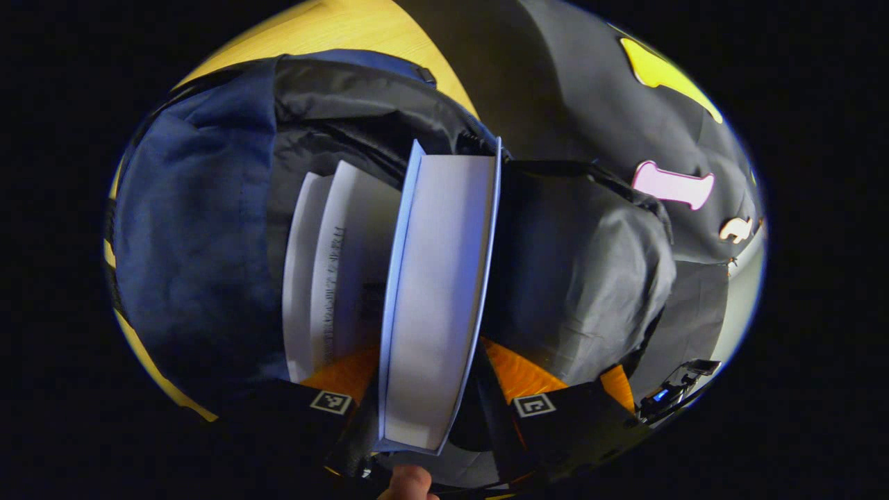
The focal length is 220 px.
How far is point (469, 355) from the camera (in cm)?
8.0
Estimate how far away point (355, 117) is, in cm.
9.9
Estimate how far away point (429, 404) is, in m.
0.079
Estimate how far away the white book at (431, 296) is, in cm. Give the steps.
True size ≈ 3.9 cm
Edges: (386, 289), (483, 304)
Size in pixels = √((483 - 386)² + (304 - 289)²) = 98 px
Distance = focal length × true size / size in pixels = 220 × 3.9 / 98 = 8.8 cm
